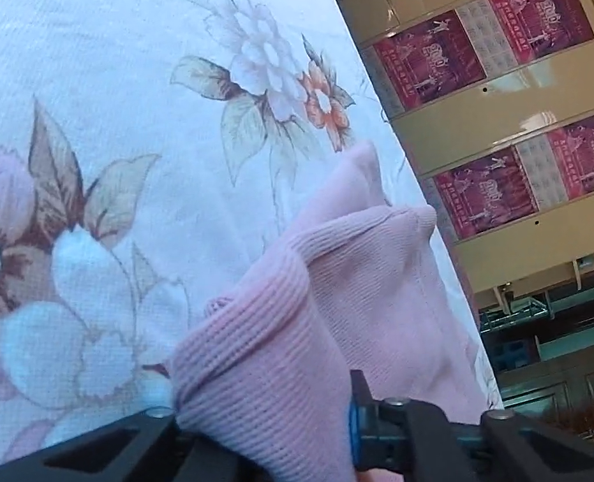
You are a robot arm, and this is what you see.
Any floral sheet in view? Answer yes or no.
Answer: yes
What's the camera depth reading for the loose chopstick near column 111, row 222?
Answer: I can't tell, because I don't see any loose chopstick.
